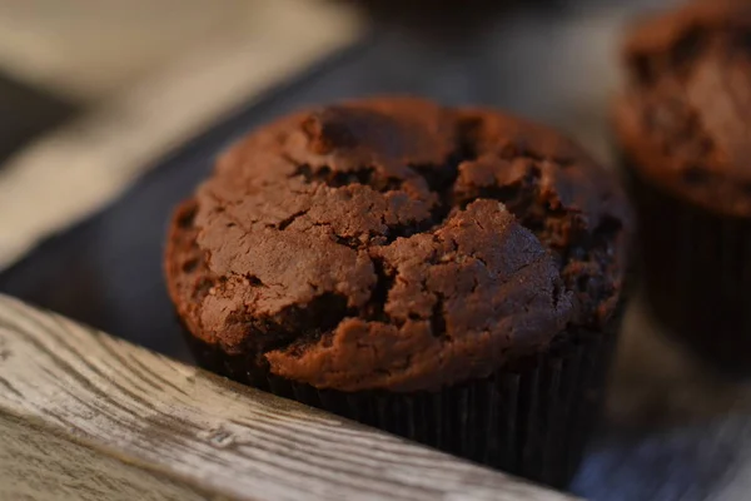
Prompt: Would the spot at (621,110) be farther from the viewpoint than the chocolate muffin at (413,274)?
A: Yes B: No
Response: A

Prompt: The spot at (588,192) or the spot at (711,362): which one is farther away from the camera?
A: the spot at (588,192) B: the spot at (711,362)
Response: B

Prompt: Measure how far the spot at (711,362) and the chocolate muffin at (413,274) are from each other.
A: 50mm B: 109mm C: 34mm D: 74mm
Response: B

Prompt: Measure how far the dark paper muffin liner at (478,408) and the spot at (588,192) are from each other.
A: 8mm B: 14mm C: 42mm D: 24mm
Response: C

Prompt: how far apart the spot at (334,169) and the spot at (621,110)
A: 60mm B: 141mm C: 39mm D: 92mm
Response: D

